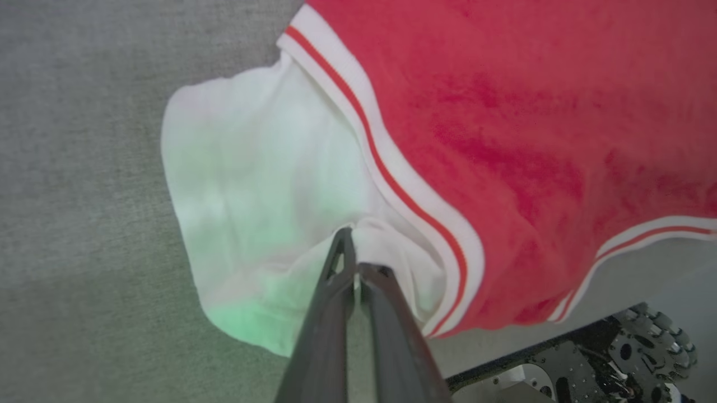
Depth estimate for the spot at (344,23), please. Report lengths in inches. 4.8 inches
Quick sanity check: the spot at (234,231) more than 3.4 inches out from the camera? Yes
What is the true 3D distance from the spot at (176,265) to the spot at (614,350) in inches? 24.2 inches
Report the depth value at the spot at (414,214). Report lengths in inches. 4.7 inches
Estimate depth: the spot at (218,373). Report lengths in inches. 4.8 inches
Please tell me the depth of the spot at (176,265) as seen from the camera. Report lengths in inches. 4.6 inches
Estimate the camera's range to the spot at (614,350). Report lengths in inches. 16.5 inches
